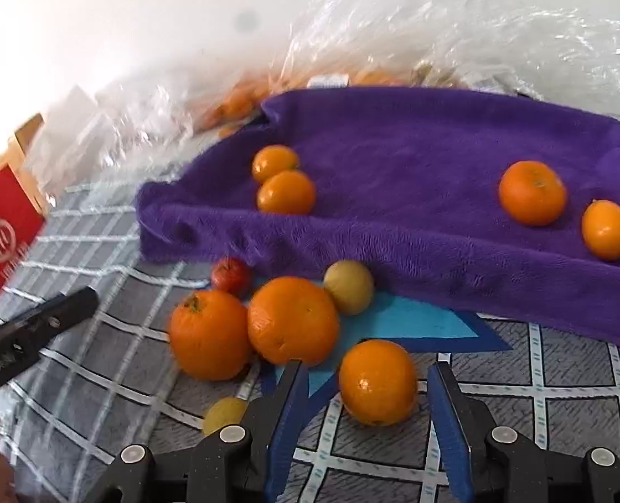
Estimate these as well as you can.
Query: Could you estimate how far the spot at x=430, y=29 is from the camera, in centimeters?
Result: About 32.3 cm
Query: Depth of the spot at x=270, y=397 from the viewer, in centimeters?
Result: About 9.0 cm
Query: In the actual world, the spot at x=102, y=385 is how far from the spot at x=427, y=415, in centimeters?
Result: About 17.4 cm
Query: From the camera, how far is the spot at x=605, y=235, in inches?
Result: About 5.0 in
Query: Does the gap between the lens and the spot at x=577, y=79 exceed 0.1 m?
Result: Yes
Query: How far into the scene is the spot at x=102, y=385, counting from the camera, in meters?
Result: About 0.160 m
